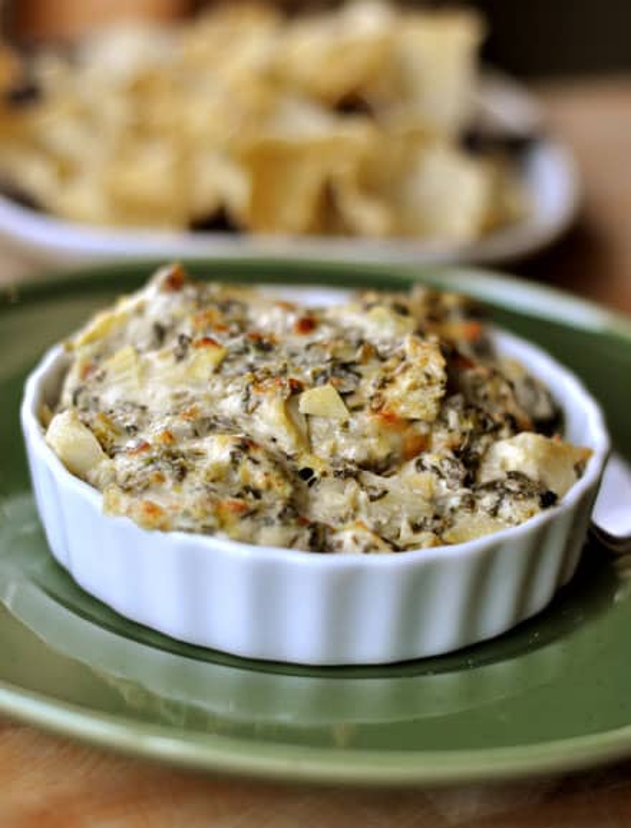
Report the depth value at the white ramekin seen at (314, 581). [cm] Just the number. 35.8
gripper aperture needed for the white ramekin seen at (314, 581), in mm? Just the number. 110
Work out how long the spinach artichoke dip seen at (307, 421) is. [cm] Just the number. 11.5
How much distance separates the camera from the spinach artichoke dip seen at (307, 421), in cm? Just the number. 37.9
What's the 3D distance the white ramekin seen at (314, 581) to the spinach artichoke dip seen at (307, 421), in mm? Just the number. 39
